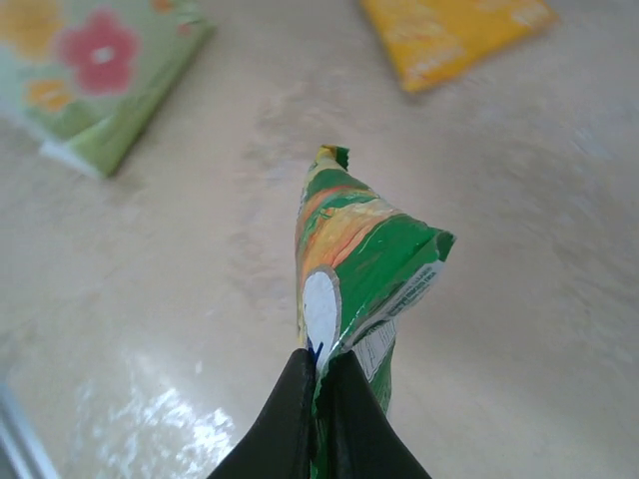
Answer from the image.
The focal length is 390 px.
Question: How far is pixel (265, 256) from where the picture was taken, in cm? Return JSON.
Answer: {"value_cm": 33.0}

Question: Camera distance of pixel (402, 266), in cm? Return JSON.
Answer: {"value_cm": 8.2}

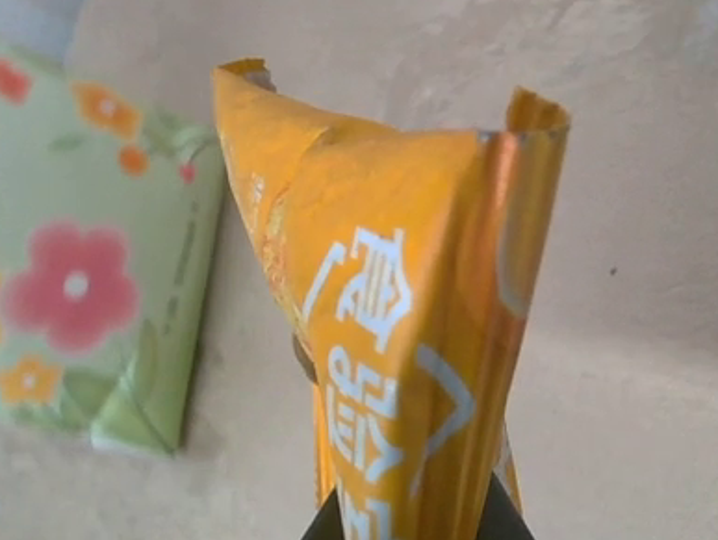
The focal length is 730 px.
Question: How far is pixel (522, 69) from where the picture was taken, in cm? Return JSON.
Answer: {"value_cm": 31.6}

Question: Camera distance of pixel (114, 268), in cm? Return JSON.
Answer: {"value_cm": 39.1}

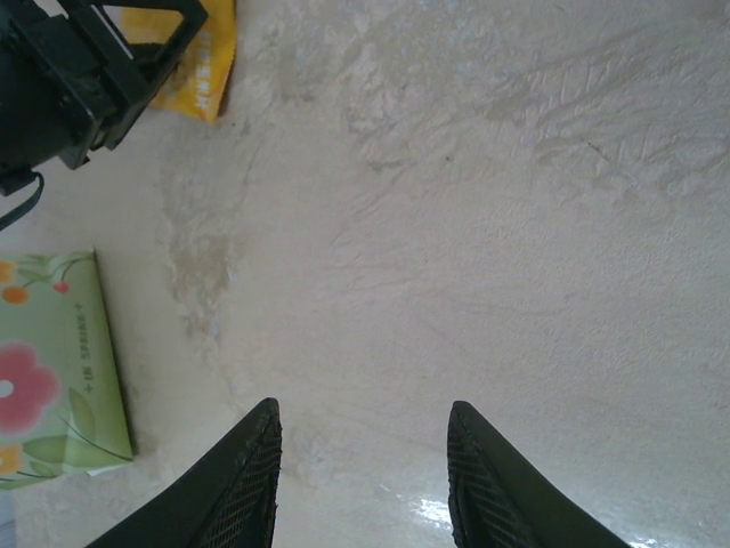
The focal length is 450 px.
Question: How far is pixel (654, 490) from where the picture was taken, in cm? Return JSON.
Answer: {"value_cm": 16.1}

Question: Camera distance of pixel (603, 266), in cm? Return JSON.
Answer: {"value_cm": 16.8}

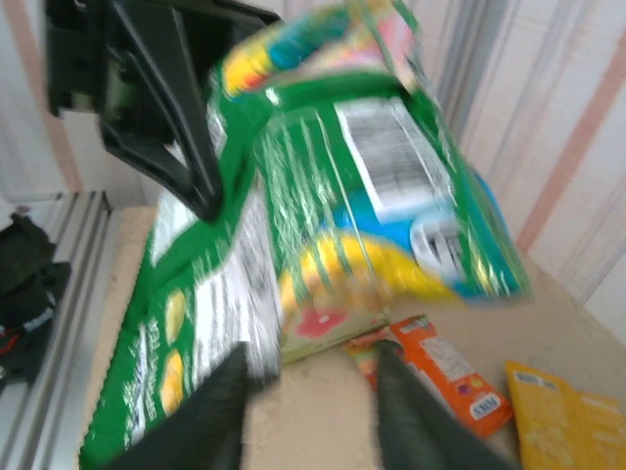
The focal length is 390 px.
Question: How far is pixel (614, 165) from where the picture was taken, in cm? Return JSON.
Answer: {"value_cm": 53.2}

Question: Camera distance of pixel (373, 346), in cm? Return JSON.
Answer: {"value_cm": 48.4}

